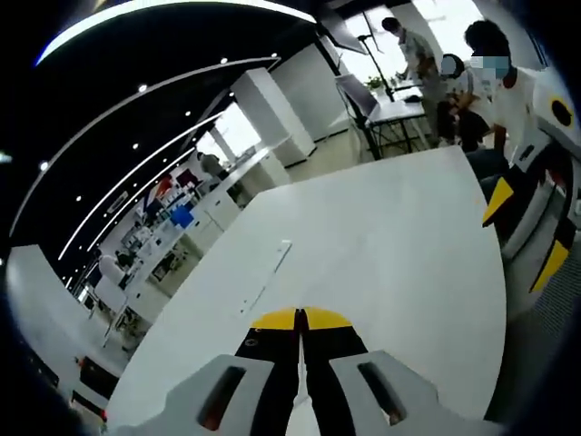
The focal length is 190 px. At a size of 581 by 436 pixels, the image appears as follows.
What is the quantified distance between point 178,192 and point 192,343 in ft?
15.862

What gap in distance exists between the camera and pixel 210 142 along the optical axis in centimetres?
556.0

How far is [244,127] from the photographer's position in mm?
4859

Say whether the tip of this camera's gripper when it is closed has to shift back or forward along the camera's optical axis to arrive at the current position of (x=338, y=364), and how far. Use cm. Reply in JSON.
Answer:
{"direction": "back", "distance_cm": 7.2}

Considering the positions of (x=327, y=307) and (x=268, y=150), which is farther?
(x=268, y=150)

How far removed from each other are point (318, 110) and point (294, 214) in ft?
14.690

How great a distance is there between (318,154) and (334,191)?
12.021ft

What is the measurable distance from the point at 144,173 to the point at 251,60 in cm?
422.8

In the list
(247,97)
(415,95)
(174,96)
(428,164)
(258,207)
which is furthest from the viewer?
(247,97)

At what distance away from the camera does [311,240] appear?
22.89 inches

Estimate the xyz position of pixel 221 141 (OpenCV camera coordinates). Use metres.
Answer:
(-2.359, -2.464, 5.462)

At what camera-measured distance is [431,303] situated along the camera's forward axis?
24.5 cm

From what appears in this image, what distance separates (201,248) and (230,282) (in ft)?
5.665

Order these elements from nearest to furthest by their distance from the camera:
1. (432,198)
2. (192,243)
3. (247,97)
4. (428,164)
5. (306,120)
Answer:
1. (432,198)
2. (428,164)
3. (192,243)
4. (247,97)
5. (306,120)

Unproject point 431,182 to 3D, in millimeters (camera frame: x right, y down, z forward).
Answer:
(402, -109, 461)

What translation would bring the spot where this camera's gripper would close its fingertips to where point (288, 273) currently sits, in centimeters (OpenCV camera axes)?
(-1.9, 10.2, 39.4)

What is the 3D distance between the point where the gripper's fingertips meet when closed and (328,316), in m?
0.037

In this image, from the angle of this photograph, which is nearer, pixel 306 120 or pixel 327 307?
pixel 327 307

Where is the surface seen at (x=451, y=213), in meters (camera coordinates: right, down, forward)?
(0.367, -0.014, 0.345)

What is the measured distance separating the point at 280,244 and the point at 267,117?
415.3 cm

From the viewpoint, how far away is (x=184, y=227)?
81.41 inches

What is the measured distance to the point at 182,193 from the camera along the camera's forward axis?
4.335 m

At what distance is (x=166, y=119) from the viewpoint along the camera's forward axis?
3297mm

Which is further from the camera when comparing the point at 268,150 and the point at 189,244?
the point at 268,150

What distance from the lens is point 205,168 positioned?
3.608 meters

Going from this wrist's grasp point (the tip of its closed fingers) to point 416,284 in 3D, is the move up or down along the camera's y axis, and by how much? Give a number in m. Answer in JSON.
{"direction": "down", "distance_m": 0.072}

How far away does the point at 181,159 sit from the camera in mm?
4967
